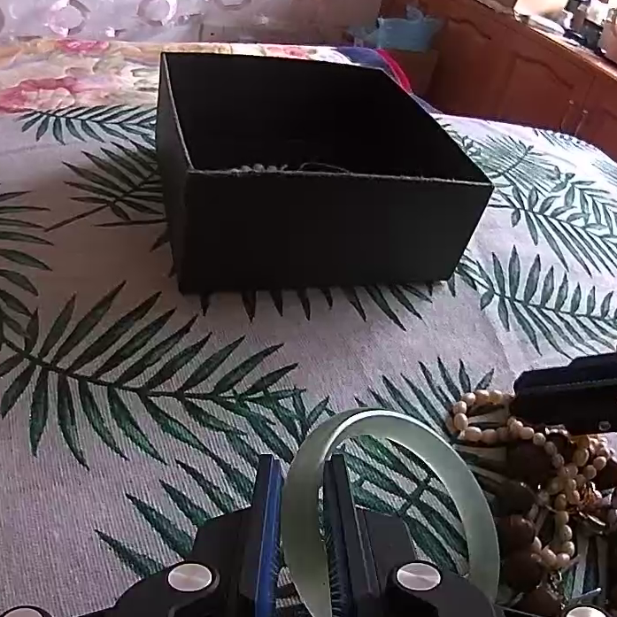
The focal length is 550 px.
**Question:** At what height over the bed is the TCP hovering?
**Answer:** 3.4cm

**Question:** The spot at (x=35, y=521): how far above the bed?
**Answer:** 0.0cm

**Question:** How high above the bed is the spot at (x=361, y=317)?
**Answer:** 0.0cm

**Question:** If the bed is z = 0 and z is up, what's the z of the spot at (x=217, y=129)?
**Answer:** 1.6cm

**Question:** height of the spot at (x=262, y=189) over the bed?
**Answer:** 5.0cm

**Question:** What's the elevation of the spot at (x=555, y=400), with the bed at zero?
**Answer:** 2.0cm

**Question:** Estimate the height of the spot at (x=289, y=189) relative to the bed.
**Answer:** 5.0cm

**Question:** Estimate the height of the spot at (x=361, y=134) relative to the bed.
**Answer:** 2.0cm

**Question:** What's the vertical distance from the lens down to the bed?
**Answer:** 15.1cm

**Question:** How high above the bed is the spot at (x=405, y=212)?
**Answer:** 4.2cm

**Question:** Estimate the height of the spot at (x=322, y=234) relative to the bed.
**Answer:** 3.0cm

